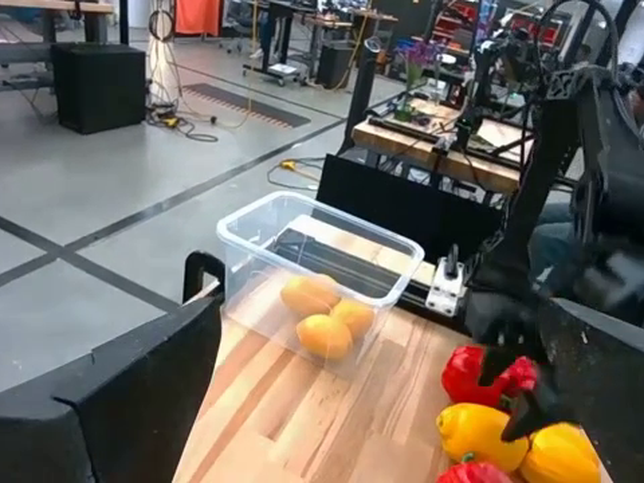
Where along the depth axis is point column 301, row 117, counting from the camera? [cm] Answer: 446 centimeters
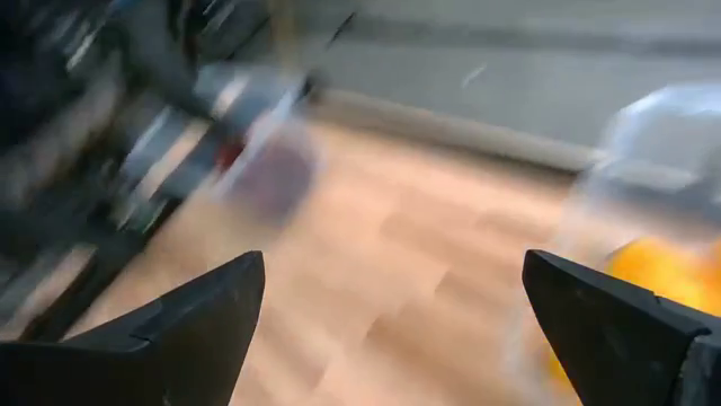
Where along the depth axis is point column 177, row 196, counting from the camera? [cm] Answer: 70 centimeters
